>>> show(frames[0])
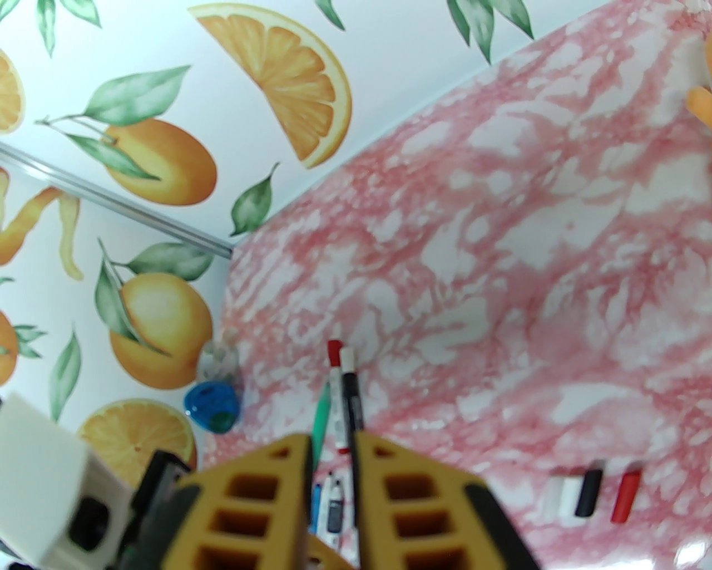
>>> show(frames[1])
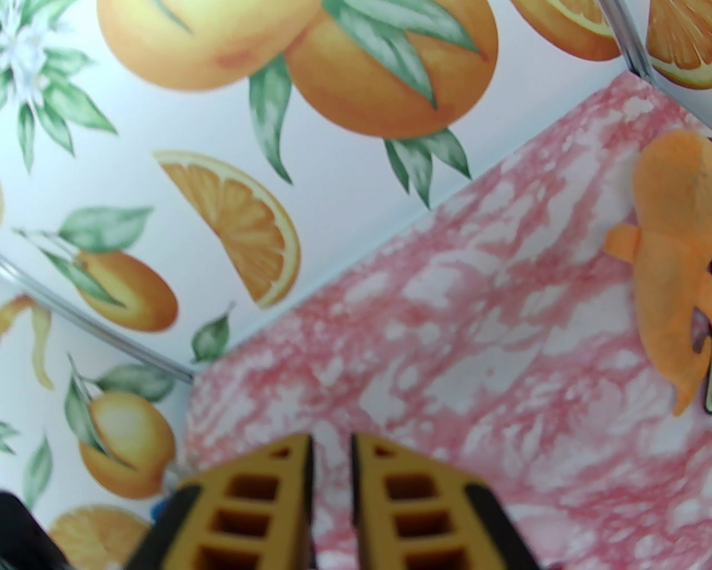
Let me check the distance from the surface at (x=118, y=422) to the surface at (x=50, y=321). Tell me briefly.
~30.1 centimetres

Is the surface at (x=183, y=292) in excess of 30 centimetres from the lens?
Yes

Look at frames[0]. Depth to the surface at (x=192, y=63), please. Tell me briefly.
Approximately 46.0 centimetres.

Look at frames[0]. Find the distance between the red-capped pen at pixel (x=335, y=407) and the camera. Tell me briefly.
41.3 centimetres.

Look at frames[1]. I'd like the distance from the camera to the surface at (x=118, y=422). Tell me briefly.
Depth: 71.8 centimetres.

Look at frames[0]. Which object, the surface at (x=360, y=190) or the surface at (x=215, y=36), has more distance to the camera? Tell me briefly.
It's the surface at (x=360, y=190).

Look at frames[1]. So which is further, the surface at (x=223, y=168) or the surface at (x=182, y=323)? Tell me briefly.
The more distant is the surface at (x=182, y=323).

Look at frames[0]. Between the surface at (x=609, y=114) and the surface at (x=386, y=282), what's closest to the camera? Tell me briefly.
Going with the surface at (x=609, y=114).

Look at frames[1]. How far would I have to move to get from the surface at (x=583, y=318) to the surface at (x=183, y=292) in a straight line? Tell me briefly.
roughly 67.5 centimetres

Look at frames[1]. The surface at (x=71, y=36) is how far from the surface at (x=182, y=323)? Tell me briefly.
That's roughly 63.4 centimetres.

